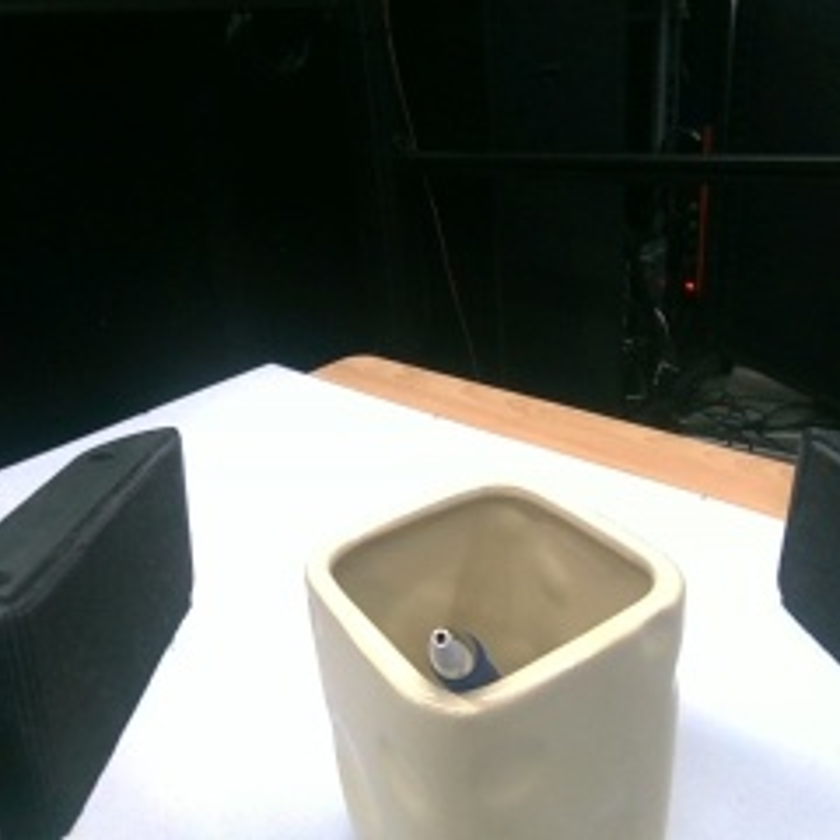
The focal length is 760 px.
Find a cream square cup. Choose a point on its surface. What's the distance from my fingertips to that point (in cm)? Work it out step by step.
Where the fingertips would meet: at (466, 464), depth ≈ 11.2 cm
Cream square cup: at (533, 757), depth ≈ 16.8 cm
Ahead = object depth - fingertip depth = 16.8 - 11.2 = 5.6 cm
Right of the fingertips ≈ 1.9 cm
Down from the fingertips ≈ 6.9 cm
Total distance = sqrt(ahead^2 + right^2 + down^2) = sqrt(5.6^2 + 1.9^2 + 6.9^2) = 9.1 cm
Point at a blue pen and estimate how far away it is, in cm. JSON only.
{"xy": [463, 670], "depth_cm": 15.9}
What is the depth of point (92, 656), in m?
0.072
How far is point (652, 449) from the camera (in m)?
0.514
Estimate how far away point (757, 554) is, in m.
0.370
